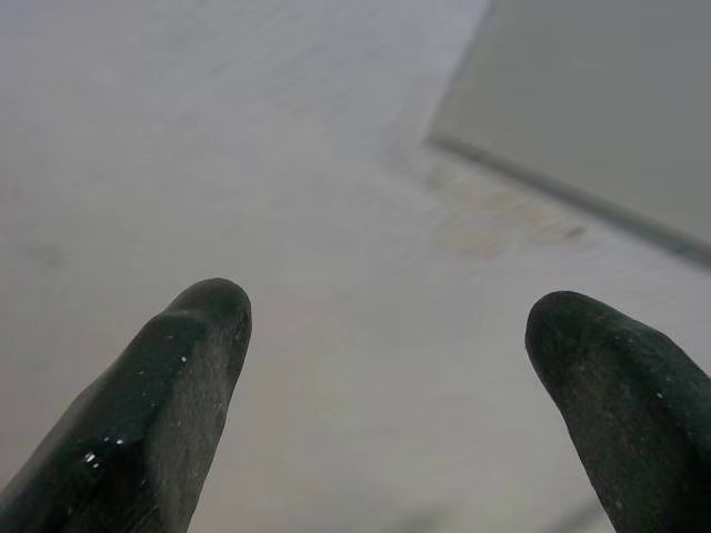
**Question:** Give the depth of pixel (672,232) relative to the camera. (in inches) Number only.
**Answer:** 8.8

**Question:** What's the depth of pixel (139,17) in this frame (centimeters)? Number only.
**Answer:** 19.9

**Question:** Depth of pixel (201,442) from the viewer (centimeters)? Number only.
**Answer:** 7.5

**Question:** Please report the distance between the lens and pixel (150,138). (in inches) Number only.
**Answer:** 8.9

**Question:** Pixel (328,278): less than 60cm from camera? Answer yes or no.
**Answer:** yes

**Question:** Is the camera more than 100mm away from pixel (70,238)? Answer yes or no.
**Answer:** yes

